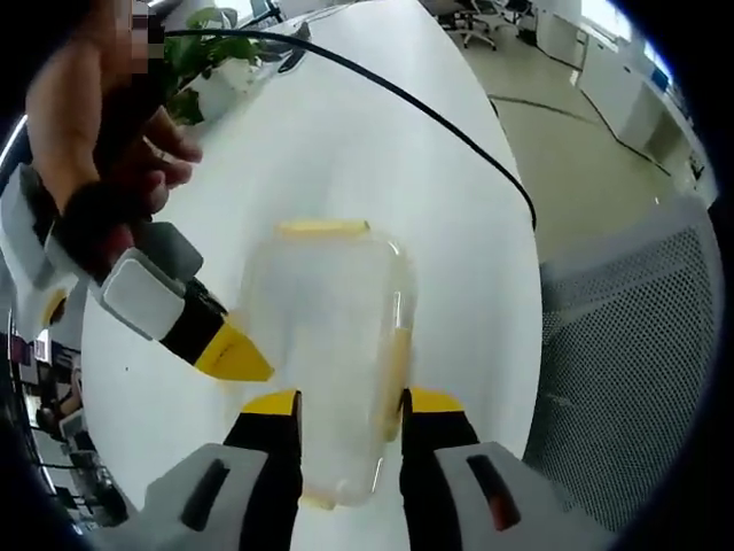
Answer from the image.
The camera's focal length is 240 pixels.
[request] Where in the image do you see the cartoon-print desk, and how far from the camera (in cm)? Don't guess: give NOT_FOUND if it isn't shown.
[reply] NOT_FOUND
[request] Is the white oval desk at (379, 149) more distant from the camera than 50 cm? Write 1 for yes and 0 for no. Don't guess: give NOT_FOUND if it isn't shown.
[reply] 0
